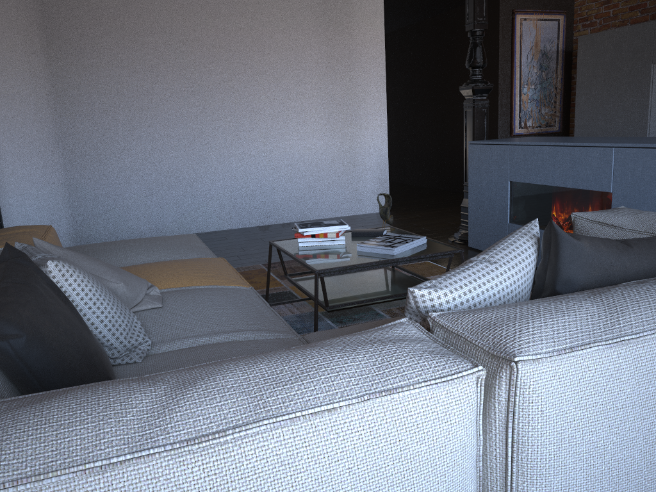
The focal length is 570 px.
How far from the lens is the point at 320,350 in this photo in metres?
0.93

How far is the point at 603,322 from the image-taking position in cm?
104

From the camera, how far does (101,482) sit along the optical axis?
2.30 feet

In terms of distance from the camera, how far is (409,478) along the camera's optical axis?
0.84 meters

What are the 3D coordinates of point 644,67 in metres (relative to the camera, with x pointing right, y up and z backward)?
(3.03, 1.74, -5.43)

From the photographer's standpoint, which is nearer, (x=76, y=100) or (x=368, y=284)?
(x=368, y=284)

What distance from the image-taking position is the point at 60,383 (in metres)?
1.21

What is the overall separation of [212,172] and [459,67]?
148 inches

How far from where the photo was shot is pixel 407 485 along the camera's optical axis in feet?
2.76

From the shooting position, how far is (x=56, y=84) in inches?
203

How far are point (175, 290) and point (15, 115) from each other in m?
3.81

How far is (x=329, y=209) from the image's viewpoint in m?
6.34

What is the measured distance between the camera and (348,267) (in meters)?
2.51

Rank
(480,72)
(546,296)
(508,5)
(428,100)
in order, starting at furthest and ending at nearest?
(428,100)
(508,5)
(480,72)
(546,296)

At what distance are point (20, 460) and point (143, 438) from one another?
145 millimetres

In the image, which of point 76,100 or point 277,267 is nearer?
point 277,267

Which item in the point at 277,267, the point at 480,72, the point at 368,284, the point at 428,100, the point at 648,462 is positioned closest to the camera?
the point at 648,462

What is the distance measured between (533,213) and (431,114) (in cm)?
483

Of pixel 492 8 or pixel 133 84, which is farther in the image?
pixel 492 8

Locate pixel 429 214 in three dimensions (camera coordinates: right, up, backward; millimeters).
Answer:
(1116, 389, -6241)

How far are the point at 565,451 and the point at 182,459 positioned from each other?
2.05ft

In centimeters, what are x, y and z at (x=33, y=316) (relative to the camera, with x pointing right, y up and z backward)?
(-62, -14, -120)

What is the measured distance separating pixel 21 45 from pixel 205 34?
1623mm
